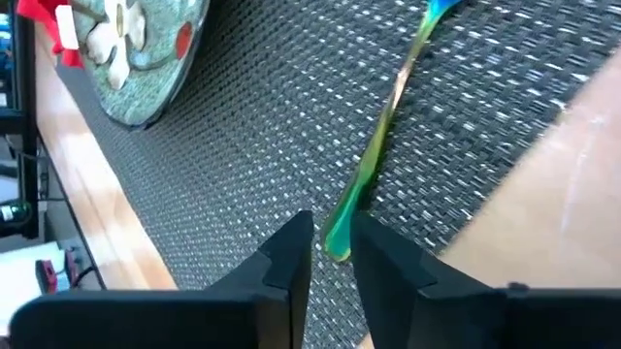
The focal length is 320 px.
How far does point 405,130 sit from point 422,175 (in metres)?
0.017

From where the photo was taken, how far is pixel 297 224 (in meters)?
0.091

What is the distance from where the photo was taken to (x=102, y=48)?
230mm

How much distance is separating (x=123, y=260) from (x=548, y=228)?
34.8 centimetres

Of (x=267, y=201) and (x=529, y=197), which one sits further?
(x=267, y=201)

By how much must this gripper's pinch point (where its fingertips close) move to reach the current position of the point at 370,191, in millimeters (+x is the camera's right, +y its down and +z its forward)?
(12, -12, 13)

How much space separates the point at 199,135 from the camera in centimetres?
20.2

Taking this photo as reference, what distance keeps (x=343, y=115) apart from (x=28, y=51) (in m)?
0.618

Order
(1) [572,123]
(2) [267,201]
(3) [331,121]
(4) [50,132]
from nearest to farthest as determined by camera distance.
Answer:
1. (1) [572,123]
2. (3) [331,121]
3. (2) [267,201]
4. (4) [50,132]

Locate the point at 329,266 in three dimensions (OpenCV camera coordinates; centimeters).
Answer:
(0.8, 4.0, 13.8)

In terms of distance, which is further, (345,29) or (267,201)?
(267,201)

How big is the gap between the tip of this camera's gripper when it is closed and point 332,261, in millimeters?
33

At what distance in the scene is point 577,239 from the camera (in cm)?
8.0

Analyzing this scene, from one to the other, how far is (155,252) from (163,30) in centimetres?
17.0

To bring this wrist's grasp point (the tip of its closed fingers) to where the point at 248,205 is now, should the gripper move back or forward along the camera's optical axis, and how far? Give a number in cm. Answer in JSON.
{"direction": "forward", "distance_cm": 6.8}

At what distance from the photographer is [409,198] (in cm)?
11.1

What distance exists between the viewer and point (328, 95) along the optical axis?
13.1 centimetres

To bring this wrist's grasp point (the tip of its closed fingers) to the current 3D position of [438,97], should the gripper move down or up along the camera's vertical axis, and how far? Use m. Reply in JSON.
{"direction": "up", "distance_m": 0.044}

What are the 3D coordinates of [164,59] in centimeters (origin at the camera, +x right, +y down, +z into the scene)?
(-8.9, -7.0, 18.9)

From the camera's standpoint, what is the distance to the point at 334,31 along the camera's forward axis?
0.126 metres

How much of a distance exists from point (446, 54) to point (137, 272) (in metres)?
0.309

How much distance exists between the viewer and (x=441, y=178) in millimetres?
103

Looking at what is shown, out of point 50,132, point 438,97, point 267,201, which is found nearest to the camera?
point 438,97

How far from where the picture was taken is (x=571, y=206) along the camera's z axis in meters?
0.080

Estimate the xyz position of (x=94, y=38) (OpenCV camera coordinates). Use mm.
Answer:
(-161, -103, 233)

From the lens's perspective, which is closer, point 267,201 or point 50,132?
point 267,201

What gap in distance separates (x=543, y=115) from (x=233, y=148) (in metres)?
0.146
